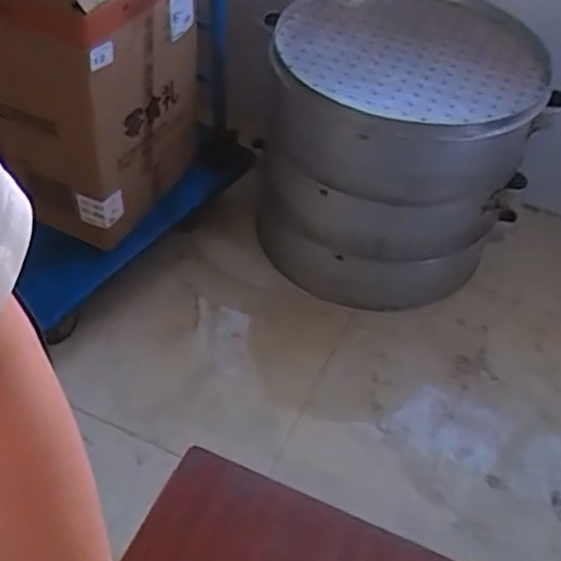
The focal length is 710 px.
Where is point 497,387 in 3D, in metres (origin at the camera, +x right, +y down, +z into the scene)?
(0.542, 0.267, 1.780)

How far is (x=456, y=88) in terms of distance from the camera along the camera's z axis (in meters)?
1.75

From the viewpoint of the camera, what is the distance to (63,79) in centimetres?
137.9

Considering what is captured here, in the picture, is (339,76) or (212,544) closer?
(212,544)

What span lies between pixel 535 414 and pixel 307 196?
2.526 feet

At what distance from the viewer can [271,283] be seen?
6.272 feet

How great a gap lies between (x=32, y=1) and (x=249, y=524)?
103.6cm

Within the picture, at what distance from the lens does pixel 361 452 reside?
1.61m

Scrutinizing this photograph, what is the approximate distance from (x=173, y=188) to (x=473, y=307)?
879mm

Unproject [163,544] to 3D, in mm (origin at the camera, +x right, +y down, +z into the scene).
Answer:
(-93, 210, 550)

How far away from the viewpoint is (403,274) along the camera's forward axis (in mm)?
1792

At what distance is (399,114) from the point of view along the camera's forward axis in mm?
1585

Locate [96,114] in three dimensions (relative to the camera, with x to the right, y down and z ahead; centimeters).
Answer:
(-37.7, -34.1, 145.7)

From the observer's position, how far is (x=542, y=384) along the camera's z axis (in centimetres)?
180.6

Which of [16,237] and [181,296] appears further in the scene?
[181,296]

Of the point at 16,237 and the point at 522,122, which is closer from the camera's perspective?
the point at 16,237

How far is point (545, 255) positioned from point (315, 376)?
79.1cm

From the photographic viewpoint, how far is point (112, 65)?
1.38 meters

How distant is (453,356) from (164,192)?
2.781ft

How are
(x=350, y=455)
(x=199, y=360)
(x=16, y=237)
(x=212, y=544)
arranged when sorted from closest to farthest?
(x=16, y=237) < (x=212, y=544) < (x=350, y=455) < (x=199, y=360)

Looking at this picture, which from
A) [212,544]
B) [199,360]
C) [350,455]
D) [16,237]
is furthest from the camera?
[199,360]

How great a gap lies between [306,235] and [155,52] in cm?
57.6

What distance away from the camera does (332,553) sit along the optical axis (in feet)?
1.87
